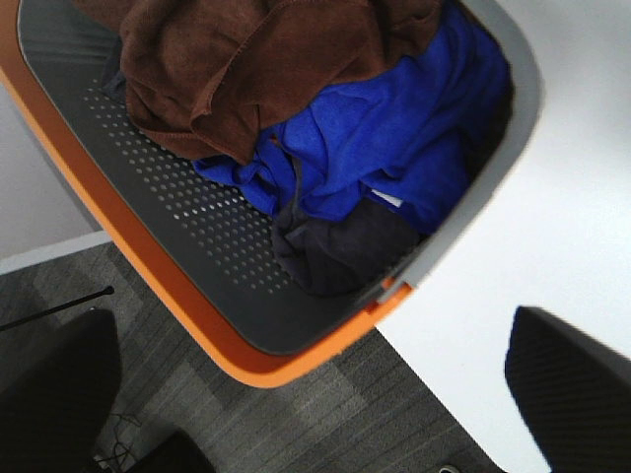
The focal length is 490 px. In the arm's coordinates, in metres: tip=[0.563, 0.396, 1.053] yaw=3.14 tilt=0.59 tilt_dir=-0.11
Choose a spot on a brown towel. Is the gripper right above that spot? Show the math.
Brown towel: pixel (261, 66)
Where the gripper would land: (463, 219)
Offset right in the image ≈ -0.189 m
Offset up in the image ≈ 0.062 m
Image right, in the arm's axes = (cos(yaw), sin(yaw)) = (cos(3.14), sin(3.14)) = (-1.000, 0.002)
Image up, in the arm's axes = (-sin(yaw), cos(yaw)) = (-0.002, -1.000)
Move = offset right × image right + offset up × image up = -0.189 × (-1.000, 0.002) + 0.062 × (-0.002, -1.000) = (0.189, -0.062) m
New position = tip + move = (0.563, 0.396) + (0.189, -0.062) = (0.752, 0.334) m
Distance to move = √(0.189² + (-0.062)²) = 0.199 m
Lined up (within 0.02 m)? 0.199 ≥ 0.02, so no
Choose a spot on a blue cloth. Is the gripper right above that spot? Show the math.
Blue cloth: pixel (392, 133)
Where the gripper would land: (463, 219)
Offset right in the image ≈ -0.083 m
Offset up in the image ≈ 0.020 m
Image right, in the arm's axes = (cos(yaw), sin(yaw)) = (cos(3.14), sin(3.14)) = (-1.000, 0.002)
Image up, in the arm's axes = (-sin(yaw), cos(yaw)) = (-0.002, -1.000)
Move = offset right × image right + offset up × image up = -0.083 × (-1.000, 0.002) + 0.020 × (-0.002, -1.000) = (0.083, -0.020) m
New position = tip + move = (0.563, 0.396) + (0.083, -0.020) = (0.646, 0.376) m
Distance to move = √(0.083² + (-0.020)²) = 0.085 m
Lined up (within 0.02 m)? 0.085 ≥ 0.02, so no
